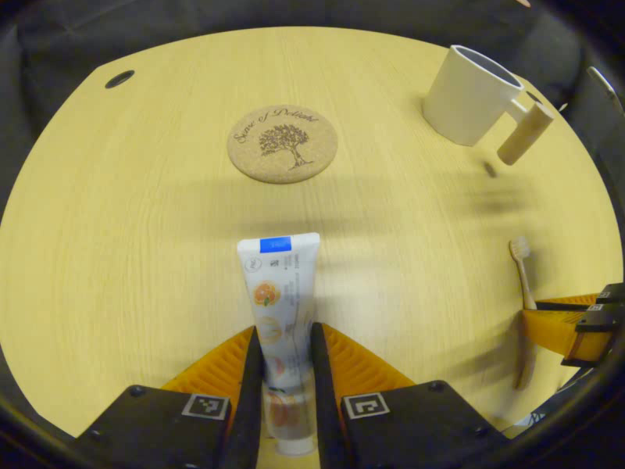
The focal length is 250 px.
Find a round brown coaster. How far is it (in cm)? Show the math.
Location: (282, 137)
Opposite edges: (227, 144), (337, 144)
Size in pixels = 337 - 227 = 110 px
Physical size ≈ 8.9 cm
Distance = focal length * physical size / size in pixels = 250 * 8.9 / 110 = 20.2 cm
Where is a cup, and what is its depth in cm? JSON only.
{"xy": [476, 89], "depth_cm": 13.3}
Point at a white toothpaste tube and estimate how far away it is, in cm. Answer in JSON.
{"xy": [278, 257], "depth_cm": 9.5}
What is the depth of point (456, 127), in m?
0.183
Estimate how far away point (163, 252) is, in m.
0.158
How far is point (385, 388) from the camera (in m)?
0.071
